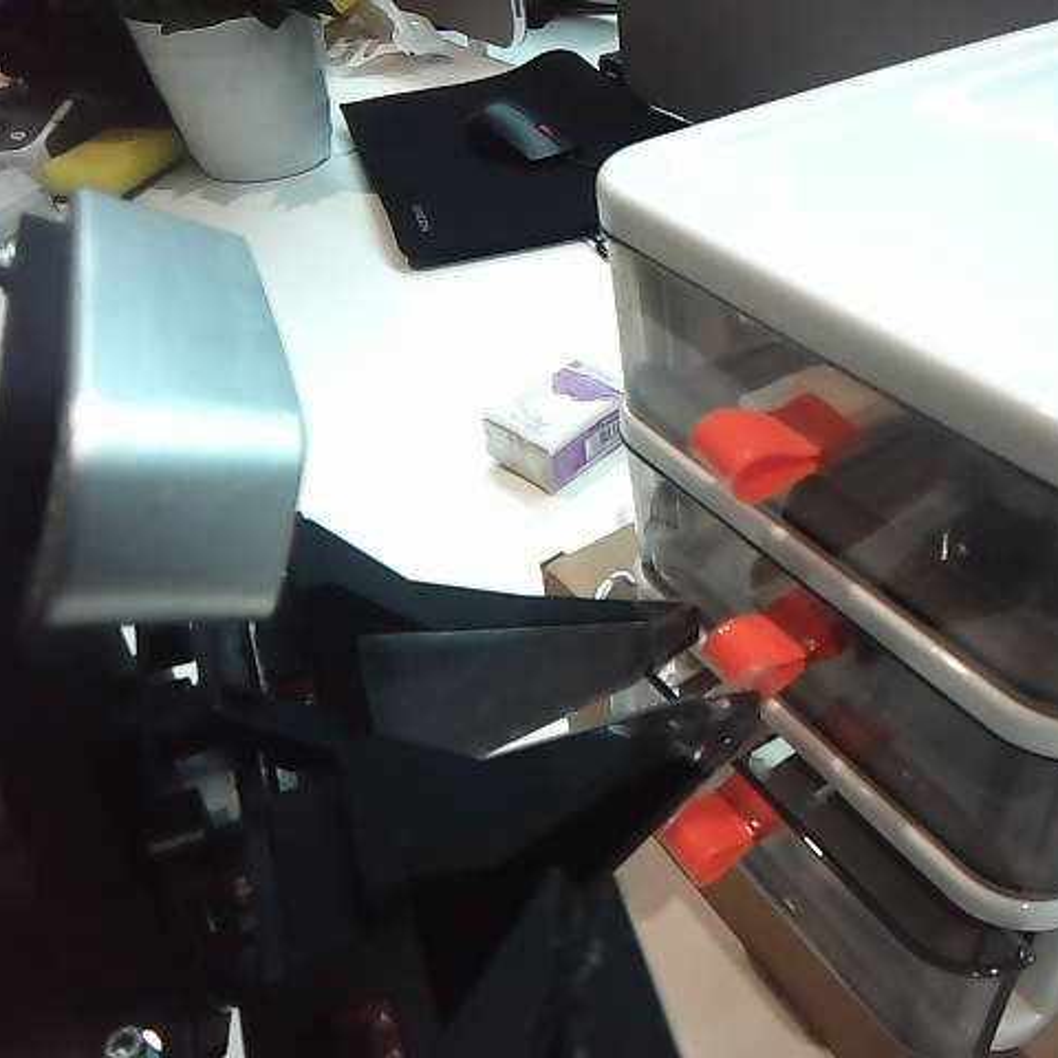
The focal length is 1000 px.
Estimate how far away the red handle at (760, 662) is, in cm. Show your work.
Actual span ≈ 1.8 cm
Edge pixels: (721, 623), (785, 687)
Span in pixels = √((785 − 721)² + (687 − 623)²) = 91 px
Distance = focal length × actual span ÷ span in pixels = 1000 × 1.8 ÷ 91 = 19.8 cm
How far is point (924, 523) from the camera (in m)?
0.162
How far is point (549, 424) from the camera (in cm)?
52.2
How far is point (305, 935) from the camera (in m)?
0.130
